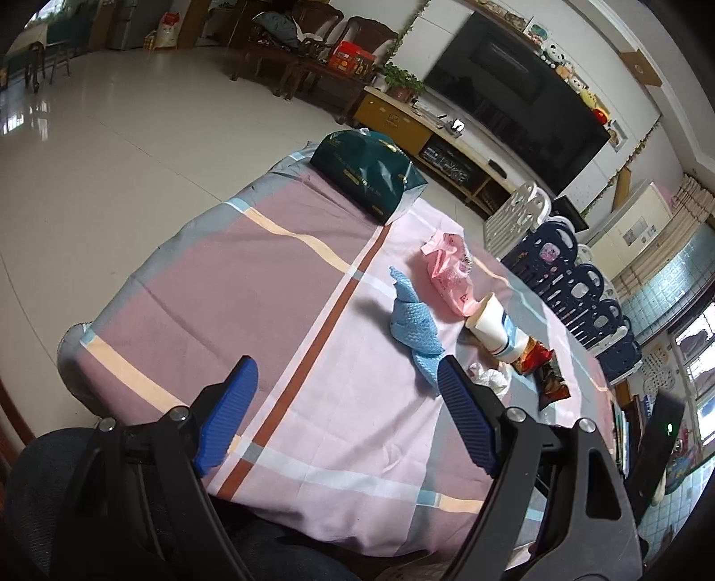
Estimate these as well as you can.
Q: closest to cam between the spot at (182,393) and the spot at (467,132)?
A: The closer one is the spot at (182,393).
Q: closest to cam between the spot at (463,347) and the spot at (319,501)?
A: The closer one is the spot at (319,501).
Q: closest to cam between the spot at (303,107) and the spot at (570,334)?
A: The closer one is the spot at (570,334).
Q: Could you work out the distance between the spot at (303,107) and the spot at (319,501)?
A: Approximately 244.5 cm.
Q: From where this photo was taken, how far away is the spot at (311,128)?
A: 172.0 cm from the camera.
Q: Based on this photo, what's the distance between the spot at (311,128) and the spot at (182,393)?
A: Close to 198.4 cm.
